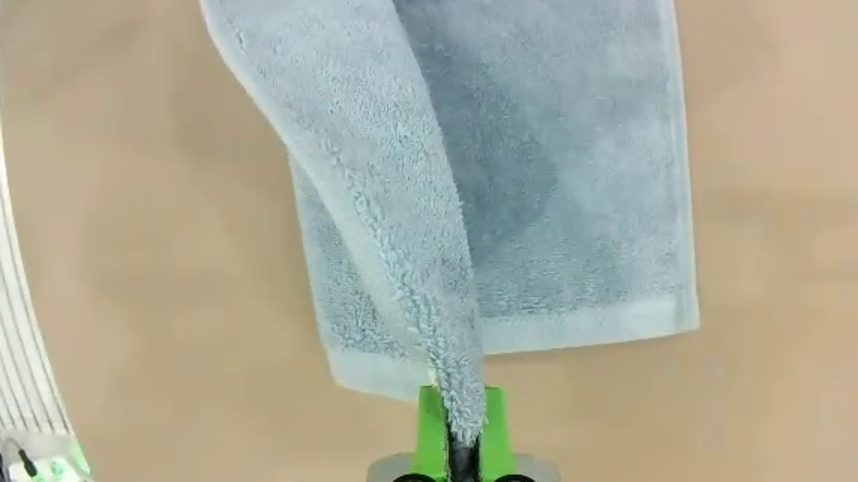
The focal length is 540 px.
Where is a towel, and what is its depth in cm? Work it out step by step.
Location: (492, 123)
Edges: (293, 183), (687, 152)
Span in the image = √((687 - 293)² + (183 - 152)²) = 395 px
Actual span ≈ 18.3 cm
Depth = focal length × actual span / span in the image = 540 × 18.3 / 395 = 25.0 cm
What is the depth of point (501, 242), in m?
0.245
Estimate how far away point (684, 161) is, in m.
0.230
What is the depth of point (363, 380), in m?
0.268
